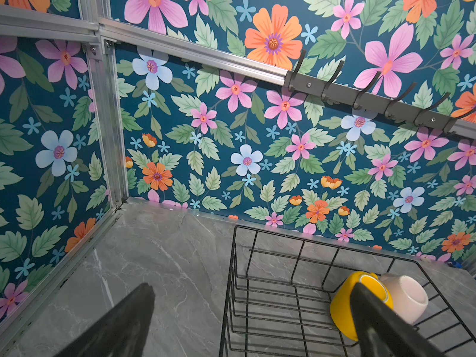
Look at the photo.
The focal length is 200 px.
Would turning the camera right swing it away from or toward the yellow mug at (340, 310)?
Answer: Toward.
Sliding the camera sideways to centre the yellow mug at (340, 310), which way should it move, right or left?
Answer: Right.
